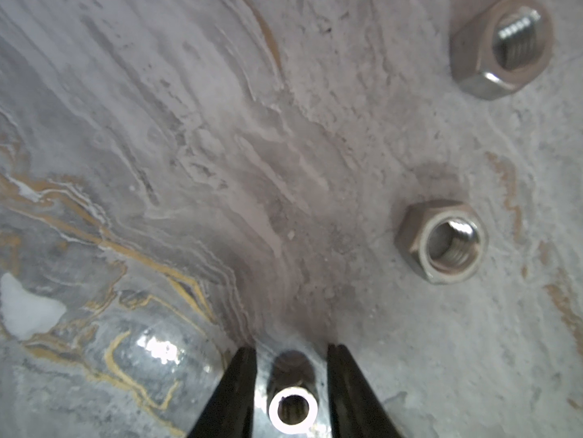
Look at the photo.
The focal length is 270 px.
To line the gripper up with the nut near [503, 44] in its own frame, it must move 9.1 centimeters up.
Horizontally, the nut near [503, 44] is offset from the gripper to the right.
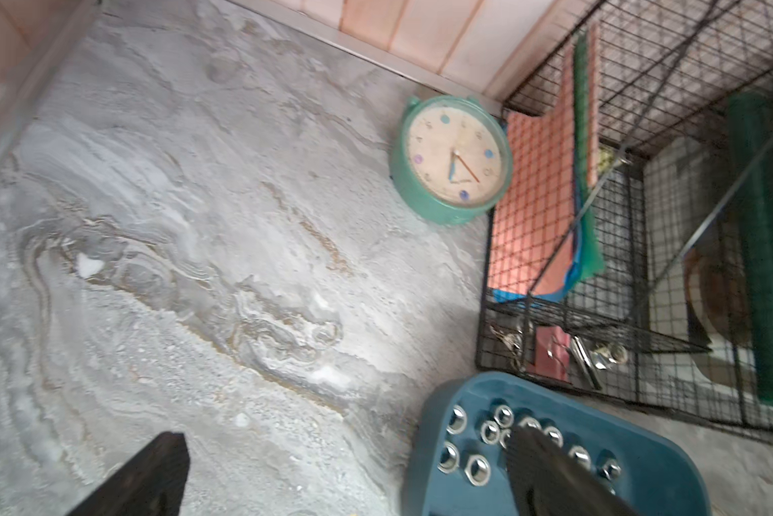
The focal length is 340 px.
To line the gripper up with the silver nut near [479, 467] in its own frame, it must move 21.4 centimeters down.
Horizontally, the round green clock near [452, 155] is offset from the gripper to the right.
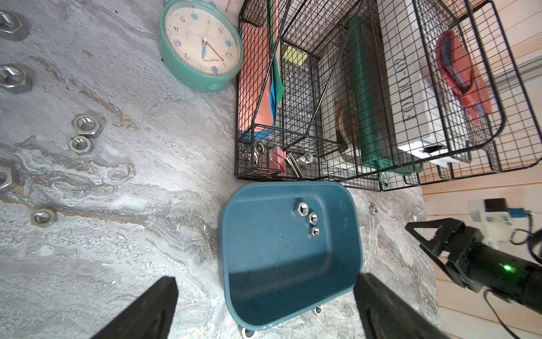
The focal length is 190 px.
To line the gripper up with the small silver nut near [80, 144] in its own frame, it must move 1.8 centimeters up.
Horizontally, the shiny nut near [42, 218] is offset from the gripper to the left.
